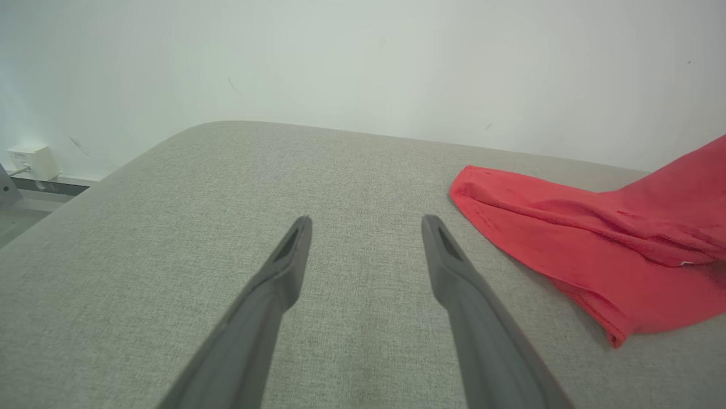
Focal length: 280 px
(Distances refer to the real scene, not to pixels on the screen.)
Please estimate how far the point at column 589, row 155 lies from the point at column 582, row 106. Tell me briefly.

Roughly 13.0 cm.

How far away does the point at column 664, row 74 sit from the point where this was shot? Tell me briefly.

It's 53.9 cm away.

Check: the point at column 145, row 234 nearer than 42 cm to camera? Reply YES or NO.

YES

